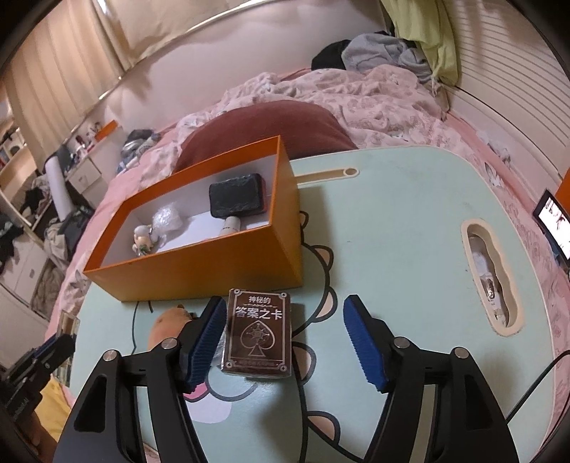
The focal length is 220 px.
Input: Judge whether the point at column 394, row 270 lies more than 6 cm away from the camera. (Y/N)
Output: Y
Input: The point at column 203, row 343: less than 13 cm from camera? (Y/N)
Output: Y
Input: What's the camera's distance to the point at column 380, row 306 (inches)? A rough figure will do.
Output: Close to 5 in.
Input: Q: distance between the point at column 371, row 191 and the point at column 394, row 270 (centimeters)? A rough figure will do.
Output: ~9 cm
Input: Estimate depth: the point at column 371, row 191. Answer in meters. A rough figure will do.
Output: Looks like 0.20 m.
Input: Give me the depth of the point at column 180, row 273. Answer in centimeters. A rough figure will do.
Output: Close to 15 cm.
